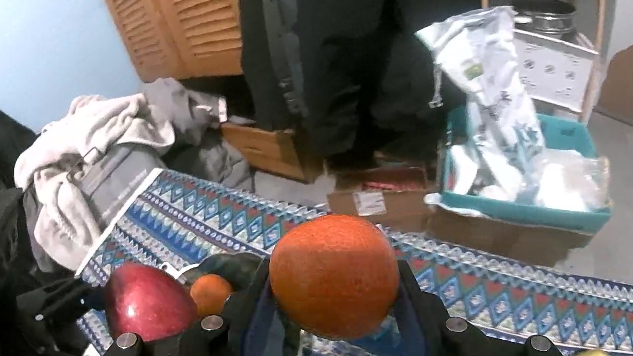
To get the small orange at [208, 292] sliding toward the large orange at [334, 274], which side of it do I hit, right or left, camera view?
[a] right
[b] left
b
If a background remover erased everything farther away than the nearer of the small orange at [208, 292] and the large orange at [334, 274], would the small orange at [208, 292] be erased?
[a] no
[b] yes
b
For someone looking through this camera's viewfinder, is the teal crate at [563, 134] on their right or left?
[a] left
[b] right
b
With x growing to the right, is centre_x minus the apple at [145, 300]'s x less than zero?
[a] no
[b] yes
a
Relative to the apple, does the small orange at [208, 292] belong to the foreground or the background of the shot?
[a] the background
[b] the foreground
a
